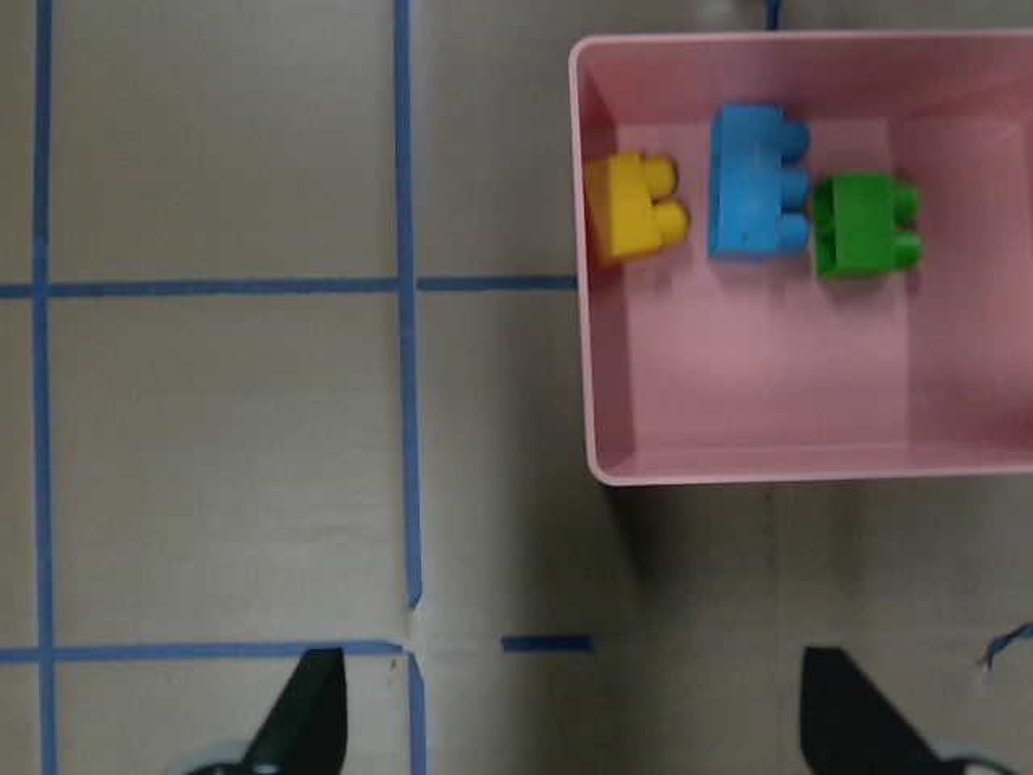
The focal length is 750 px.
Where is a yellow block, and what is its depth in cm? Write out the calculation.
Location: (636, 225)
Edge pixels: (622, 153), (647, 253)
Size in the image = √((647 - 622)² + (253 - 153)²) = 103 px
Actual size ≈ 6.4 cm
Depth = focal length × actual size / size in the image = 750 × 6.4 / 103 = 46.6 cm
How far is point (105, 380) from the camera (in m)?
0.489
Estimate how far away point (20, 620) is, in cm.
48.4
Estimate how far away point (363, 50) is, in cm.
49.4
